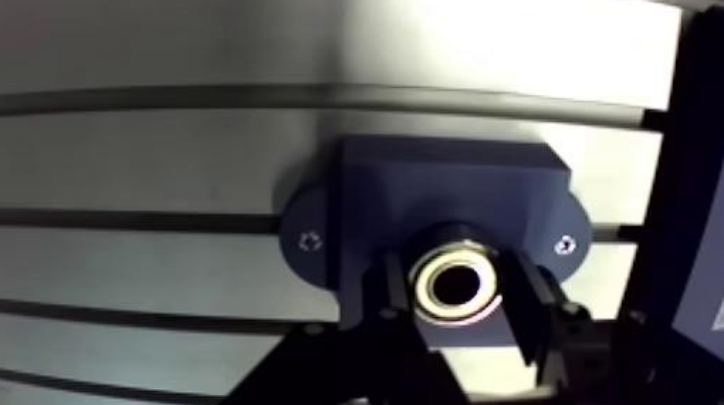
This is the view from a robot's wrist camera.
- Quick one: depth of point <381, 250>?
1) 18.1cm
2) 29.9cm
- 1) 18.1cm
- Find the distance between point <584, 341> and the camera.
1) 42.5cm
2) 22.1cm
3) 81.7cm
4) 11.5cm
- 4) 11.5cm
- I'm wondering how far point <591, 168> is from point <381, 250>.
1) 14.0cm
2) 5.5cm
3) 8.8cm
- 3) 8.8cm
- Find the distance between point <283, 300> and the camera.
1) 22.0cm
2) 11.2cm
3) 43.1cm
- 1) 22.0cm
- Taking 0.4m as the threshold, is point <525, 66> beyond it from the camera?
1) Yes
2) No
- 2) No
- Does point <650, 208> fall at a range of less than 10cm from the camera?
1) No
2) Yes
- 1) No
